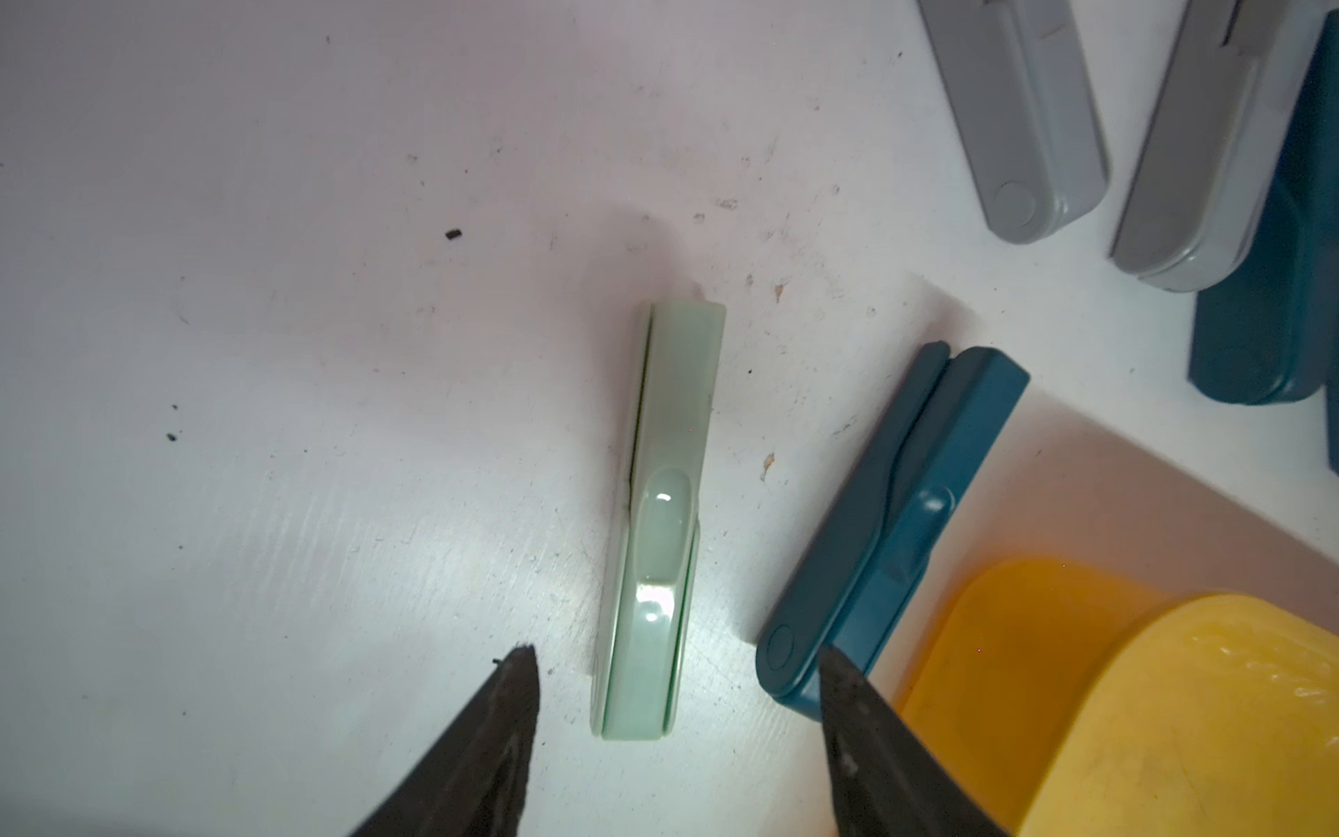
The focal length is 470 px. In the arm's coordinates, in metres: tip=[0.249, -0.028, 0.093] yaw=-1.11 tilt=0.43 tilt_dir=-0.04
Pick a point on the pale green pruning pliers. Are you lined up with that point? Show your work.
Pale green pruning pliers: at (663, 522)
Going straight down, the gripper lands at: (632, 560)
Gap right in the image ≈ 0.011 m
Gap up in the image ≈ 0.011 m
Image right, in the arm's axes = (cos(yaw), sin(yaw)) = (cos(-1.11), sin(-1.11)) = (0.445, -0.896)
Image up, in the arm's axes = (-sin(yaw), cos(yaw)) = (0.896, 0.445)
Move = gap right * image right + gap up * image up = 0.011 * (0.445, -0.896) + 0.011 * (0.896, 0.445) = (0.015, -0.005) m
Target = tip + move = (0.249, -0.028) + (0.015, -0.005) = (0.264, -0.033) m
Distance to move = sqrt(0.015^2 + (-0.005)^2) = 0.016 m
Lined up (within 0.02 m)? 0.016 < 0.02, so yes
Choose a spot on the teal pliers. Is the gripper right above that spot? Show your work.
Teal pliers: at (891, 522)
Going straight down, the gripper lands at: (632, 560)
Gap right in the image ≈ 0.091 m
Gap up in the image ≈ 0.007 m
Image right, in the arm's axes = (cos(yaw), sin(yaw)) = (cos(-1.11), sin(-1.11)) = (0.445, -0.896)
Image up, in the arm's axes = (-sin(yaw), cos(yaw)) = (0.896, 0.445)
Move = gap right * image right + gap up * image up = 0.091 * (0.445, -0.896) + 0.007 * (0.896, 0.445) = (0.047, -0.078) m
Target = tip + move = (0.249, -0.028) + (0.047, -0.078) = (0.296, -0.106) m
Distance to move = sqrt(0.047^2 + (-0.078)^2) = 0.091 m
Lined up (within 0.02 m)? 0.091 >= 0.02, so no
